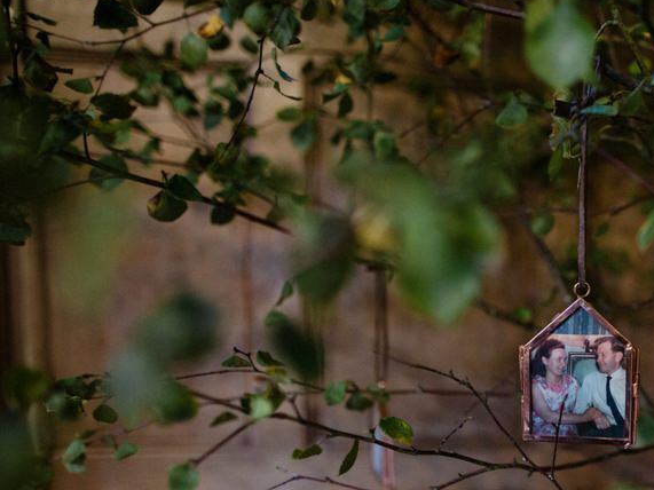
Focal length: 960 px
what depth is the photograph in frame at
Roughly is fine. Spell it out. four hundred fifty-four millimetres
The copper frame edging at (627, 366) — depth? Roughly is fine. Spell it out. four hundred fifty millimetres
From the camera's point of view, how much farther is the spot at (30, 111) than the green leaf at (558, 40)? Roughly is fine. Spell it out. one hundred sixteen millimetres
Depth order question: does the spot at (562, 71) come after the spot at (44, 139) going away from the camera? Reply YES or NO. NO
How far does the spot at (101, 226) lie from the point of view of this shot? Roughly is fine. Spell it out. three hundred twenty-one millimetres
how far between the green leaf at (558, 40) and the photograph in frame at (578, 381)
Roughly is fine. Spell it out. one hundred seventy-eight millimetres
